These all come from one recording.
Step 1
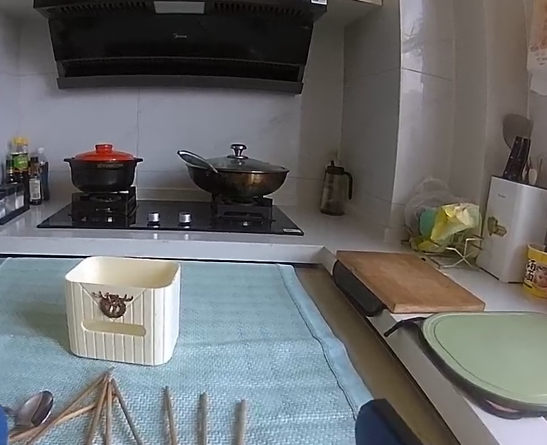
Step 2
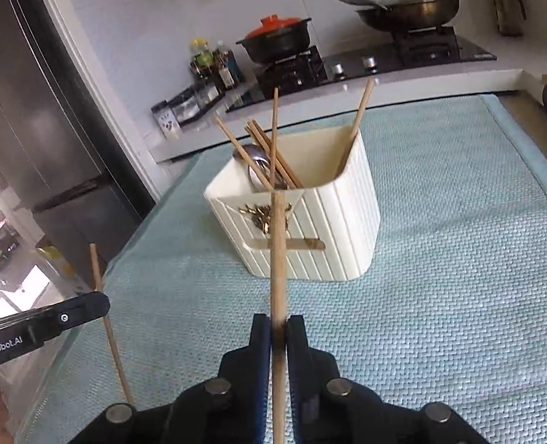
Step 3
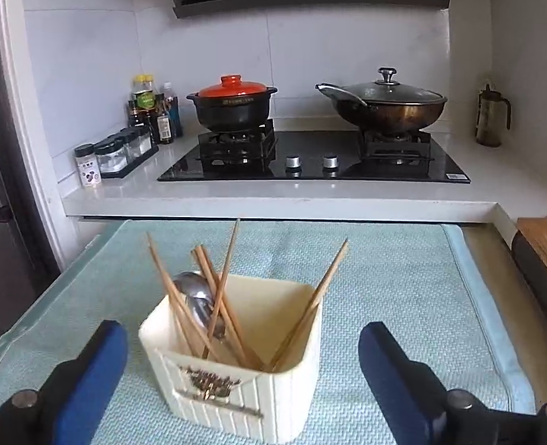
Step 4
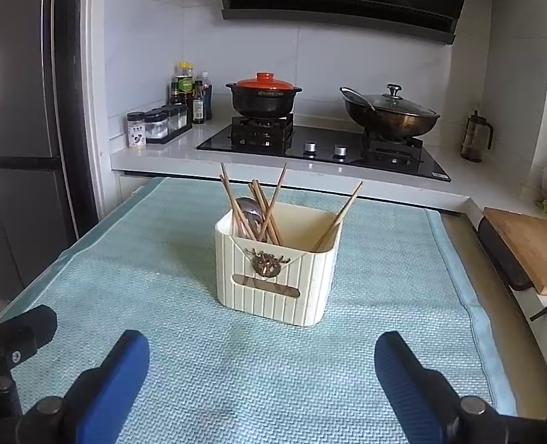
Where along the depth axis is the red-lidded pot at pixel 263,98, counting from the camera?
41.4in.
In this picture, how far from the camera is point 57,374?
14.0in.
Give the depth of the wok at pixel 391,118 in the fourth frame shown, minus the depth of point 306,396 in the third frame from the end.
34.5in.
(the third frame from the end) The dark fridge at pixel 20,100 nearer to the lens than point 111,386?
No.
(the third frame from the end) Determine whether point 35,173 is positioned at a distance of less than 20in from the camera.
No.
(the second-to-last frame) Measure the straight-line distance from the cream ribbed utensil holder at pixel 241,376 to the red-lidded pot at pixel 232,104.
29.9in.
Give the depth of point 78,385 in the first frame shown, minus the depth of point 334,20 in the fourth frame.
-24.1in.
